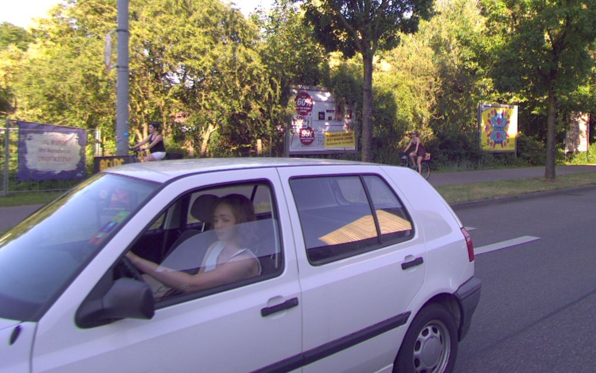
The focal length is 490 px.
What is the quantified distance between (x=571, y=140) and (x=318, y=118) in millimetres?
22395

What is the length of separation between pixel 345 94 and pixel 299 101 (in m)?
2.14

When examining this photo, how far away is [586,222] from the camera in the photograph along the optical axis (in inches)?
354

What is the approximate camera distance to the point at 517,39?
53.5 feet

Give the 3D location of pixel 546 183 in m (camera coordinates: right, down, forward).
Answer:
(8.38, -0.10, 15.86)

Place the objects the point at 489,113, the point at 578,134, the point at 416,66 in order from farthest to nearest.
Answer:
the point at 578,134 > the point at 489,113 > the point at 416,66

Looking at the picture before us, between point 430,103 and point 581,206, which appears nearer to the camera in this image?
point 581,206

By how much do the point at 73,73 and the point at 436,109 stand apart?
15735 mm

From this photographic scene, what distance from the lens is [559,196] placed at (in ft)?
43.4

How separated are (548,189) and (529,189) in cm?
78

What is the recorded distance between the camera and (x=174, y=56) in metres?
15.0

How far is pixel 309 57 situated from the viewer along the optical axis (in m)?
19.4

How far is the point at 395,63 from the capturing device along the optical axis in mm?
24055

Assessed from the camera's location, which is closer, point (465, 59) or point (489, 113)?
point (465, 59)

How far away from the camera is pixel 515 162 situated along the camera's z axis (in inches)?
991

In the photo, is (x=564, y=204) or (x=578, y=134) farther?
(x=578, y=134)

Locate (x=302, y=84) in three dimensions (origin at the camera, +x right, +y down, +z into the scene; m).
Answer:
(0.20, -4.14, 20.28)

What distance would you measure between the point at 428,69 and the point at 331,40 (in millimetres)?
11651

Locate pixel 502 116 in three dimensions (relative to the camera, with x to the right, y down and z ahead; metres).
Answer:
(12.39, -4.04, 28.43)

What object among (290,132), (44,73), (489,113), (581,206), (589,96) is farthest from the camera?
(489,113)

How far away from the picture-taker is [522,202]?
12.2m

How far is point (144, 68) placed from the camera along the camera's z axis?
16526 millimetres

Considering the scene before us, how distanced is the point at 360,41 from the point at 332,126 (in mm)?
10225
